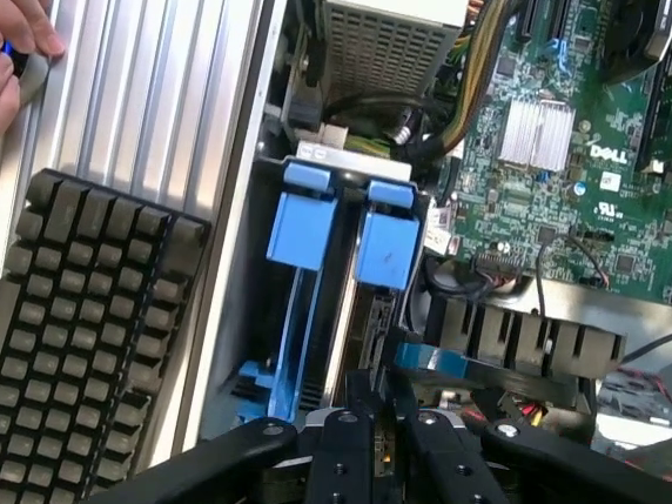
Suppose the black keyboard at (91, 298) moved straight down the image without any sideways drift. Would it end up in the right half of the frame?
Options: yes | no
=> no
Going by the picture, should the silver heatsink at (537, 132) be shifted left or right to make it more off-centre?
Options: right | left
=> right
